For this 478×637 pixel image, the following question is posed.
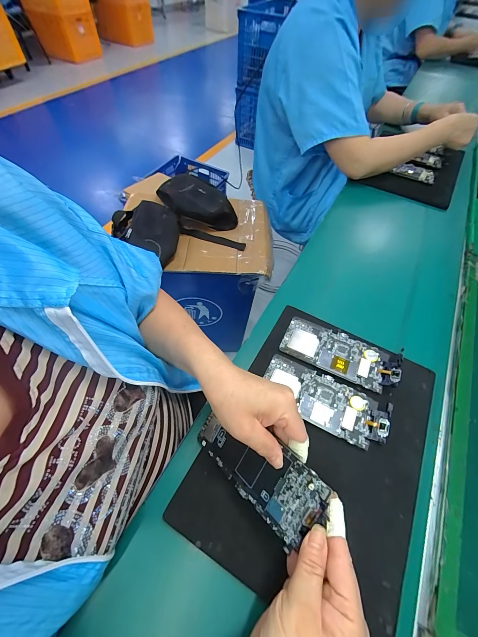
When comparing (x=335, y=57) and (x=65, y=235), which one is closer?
(x=65, y=235)

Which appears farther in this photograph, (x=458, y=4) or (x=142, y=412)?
(x=458, y=4)

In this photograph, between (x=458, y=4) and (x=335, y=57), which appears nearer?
(x=335, y=57)

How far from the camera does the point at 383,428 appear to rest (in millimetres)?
348

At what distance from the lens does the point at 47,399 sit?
21.3 cm

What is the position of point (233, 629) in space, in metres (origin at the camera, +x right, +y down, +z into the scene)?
(-0.005, 0.314, 0.270)

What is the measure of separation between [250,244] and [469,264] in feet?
1.656

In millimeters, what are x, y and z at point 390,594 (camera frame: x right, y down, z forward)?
(154, 279, 271)

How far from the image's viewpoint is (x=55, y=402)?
0.222 m

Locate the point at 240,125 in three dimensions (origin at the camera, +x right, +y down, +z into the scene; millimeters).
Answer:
(13, -1607, 2230)

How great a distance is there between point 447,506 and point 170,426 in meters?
0.352

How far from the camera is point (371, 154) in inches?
26.23

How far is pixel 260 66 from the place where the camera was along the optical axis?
1.723 metres

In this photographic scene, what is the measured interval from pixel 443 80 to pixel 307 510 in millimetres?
1736

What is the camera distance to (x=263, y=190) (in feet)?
3.263

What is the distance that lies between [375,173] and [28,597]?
3.029 feet

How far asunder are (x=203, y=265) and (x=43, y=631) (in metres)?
0.639

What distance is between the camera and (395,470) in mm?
332

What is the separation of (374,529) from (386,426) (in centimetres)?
11.5

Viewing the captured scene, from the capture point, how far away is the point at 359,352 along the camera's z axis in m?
0.417

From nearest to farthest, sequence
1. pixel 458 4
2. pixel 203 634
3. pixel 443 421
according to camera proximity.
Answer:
1. pixel 203 634
2. pixel 443 421
3. pixel 458 4

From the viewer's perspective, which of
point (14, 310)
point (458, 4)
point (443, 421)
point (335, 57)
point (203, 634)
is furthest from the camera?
point (458, 4)

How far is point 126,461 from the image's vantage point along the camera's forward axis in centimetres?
26.9
